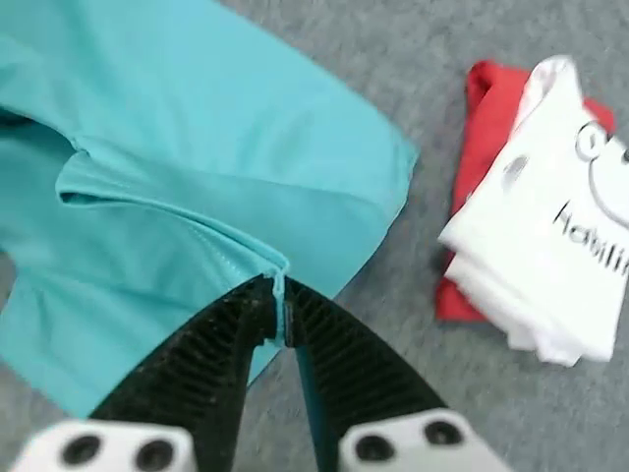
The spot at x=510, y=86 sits 278 millimetres from the camera.
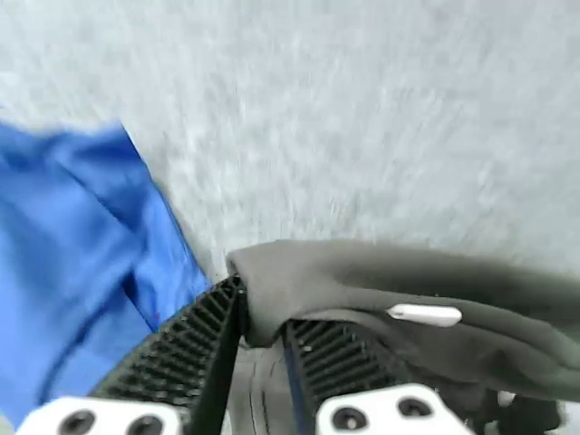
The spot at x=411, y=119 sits 289 millimetres from the camera.
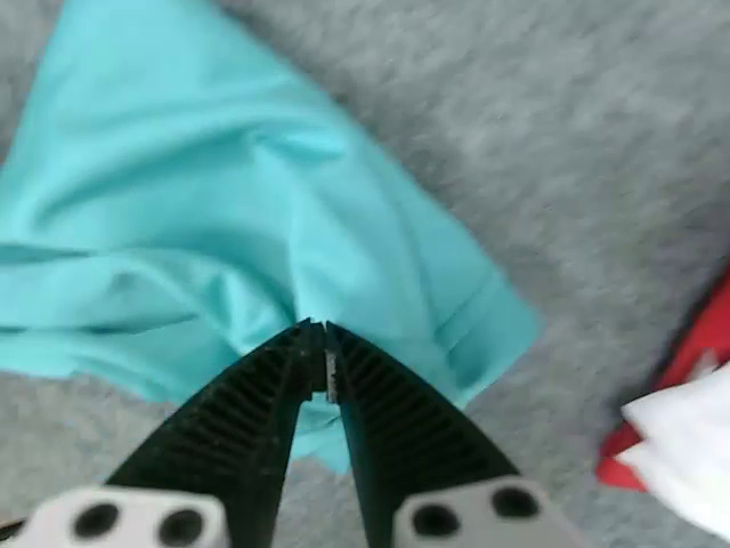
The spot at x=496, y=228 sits 181 millimetres from the camera.
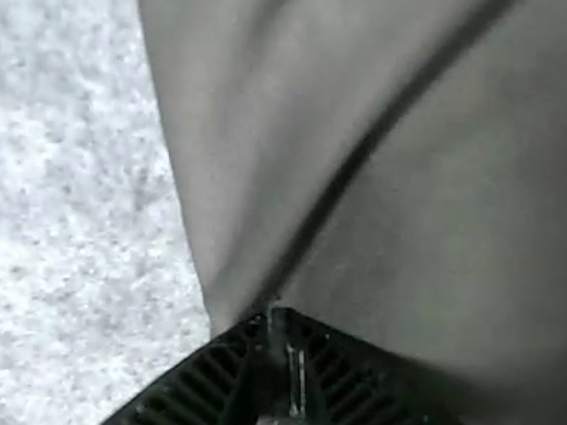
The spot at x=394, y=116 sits 110 millimetres from the camera.
